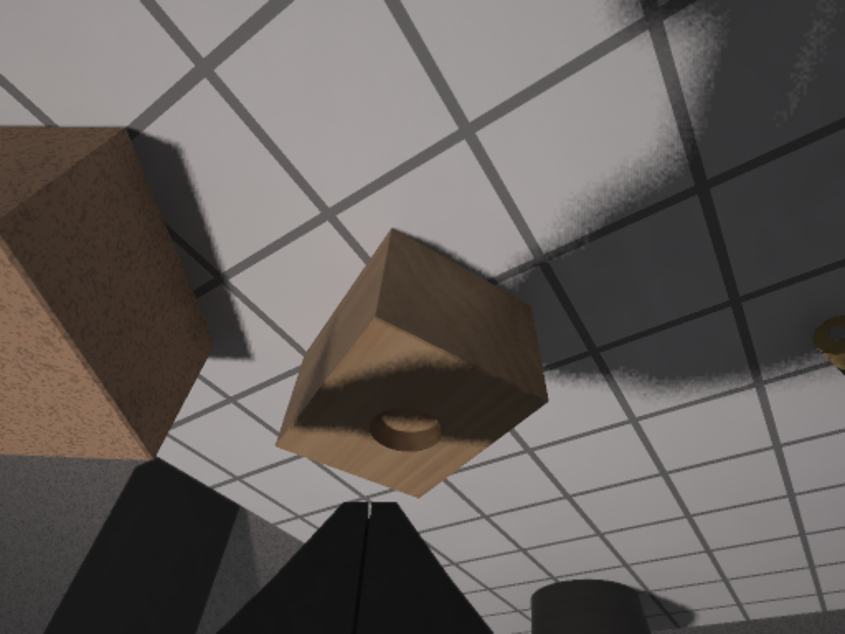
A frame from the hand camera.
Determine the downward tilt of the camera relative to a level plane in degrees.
about 48 deg
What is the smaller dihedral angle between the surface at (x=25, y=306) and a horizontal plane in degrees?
about 0 deg
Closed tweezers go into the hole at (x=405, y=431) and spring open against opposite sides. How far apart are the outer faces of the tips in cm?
about 2.2 cm
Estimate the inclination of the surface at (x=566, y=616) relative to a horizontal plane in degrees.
about 85 deg
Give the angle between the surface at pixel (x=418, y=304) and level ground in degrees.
about 90 deg
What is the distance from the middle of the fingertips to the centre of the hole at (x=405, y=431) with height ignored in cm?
about 0.9 cm
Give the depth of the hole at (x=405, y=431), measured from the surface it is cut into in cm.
about 0.7 cm
